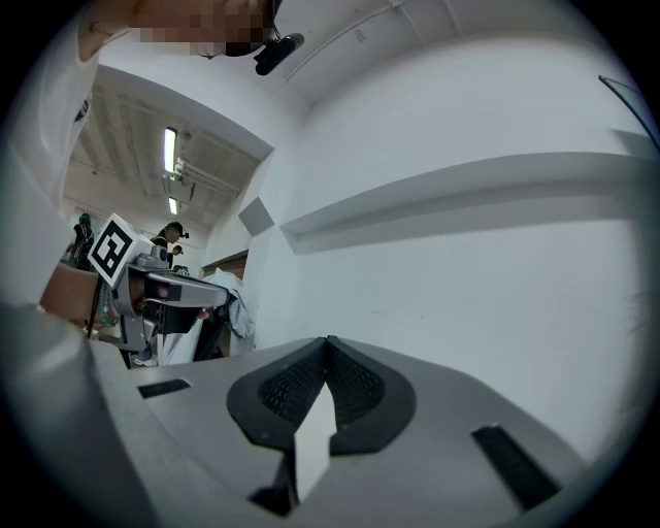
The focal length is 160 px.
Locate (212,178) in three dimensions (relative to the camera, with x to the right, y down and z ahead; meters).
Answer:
(-2.314, -1.577, 2.407)

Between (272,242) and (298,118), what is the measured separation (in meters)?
1.42

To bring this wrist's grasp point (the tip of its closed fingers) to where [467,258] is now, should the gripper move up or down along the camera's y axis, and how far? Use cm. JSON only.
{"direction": "up", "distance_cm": 5.7}

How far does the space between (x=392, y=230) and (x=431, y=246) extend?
17.8 cm

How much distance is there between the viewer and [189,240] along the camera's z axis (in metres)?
4.08

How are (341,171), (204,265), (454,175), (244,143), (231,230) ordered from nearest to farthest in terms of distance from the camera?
1. (454,175)
2. (341,171)
3. (244,143)
4. (231,230)
5. (204,265)

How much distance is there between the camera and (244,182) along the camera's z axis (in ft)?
9.14

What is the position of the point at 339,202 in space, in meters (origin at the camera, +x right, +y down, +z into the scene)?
(0.036, -0.248, 0.654)

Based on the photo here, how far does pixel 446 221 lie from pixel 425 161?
0.746 ft

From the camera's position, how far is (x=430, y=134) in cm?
41.8

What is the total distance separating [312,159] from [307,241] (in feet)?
1.80

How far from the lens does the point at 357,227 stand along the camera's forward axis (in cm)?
75.8

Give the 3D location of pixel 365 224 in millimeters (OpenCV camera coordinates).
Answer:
(163, -170, 730)

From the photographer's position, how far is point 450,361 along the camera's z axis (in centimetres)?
37.5

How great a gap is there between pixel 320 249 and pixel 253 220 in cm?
57.1

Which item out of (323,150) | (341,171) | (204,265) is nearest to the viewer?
(341,171)

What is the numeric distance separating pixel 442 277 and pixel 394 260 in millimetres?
194

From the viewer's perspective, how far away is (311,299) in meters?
0.84

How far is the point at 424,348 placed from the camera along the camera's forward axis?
44.1 cm

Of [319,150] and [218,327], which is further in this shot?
[319,150]

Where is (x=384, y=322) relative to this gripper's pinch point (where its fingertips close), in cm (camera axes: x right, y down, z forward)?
(20.9, 18.8, 45.3)

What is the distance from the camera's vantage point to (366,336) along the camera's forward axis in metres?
0.59

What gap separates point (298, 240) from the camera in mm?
1055

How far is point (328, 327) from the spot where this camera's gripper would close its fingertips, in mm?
671

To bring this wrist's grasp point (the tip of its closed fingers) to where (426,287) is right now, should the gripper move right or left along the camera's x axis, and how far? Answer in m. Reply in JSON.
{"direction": "right", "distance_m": 0.339}

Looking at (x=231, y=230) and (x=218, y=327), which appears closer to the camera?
(x=218, y=327)
